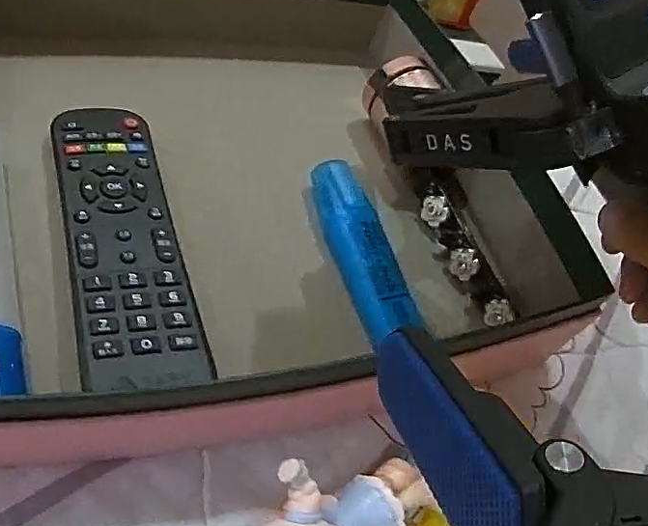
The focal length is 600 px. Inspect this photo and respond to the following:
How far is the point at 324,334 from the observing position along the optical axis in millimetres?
241

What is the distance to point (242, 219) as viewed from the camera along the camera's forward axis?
25.9 centimetres

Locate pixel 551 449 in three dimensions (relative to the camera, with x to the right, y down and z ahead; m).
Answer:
(0.037, 0.029, 0.086)

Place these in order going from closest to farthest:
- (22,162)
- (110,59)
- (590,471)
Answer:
(590,471), (22,162), (110,59)

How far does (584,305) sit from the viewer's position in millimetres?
234

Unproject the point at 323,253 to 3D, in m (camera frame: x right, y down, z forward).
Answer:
(0.000, -0.004, 0.265)

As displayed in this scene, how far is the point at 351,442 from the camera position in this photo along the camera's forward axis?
0.22 m

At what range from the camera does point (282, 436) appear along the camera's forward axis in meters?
0.21

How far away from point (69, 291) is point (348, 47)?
0.24 metres

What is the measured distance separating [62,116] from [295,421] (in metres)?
0.16

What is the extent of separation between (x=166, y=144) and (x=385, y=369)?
187mm

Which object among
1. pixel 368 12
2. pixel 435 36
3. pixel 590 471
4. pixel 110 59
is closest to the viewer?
pixel 590 471

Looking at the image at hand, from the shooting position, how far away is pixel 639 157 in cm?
15.2

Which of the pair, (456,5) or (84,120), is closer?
(84,120)

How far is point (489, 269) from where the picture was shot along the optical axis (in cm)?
28.2

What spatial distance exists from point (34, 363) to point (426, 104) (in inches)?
7.02

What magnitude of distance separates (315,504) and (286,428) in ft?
0.12

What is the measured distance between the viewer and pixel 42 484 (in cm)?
16.8

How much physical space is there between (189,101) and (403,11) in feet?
0.49

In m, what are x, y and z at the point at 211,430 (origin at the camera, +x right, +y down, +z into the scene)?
(-0.033, 0.053, 0.180)

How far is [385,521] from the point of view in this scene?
0.19 meters

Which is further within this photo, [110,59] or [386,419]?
[110,59]

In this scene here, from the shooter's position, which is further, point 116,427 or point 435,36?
point 435,36
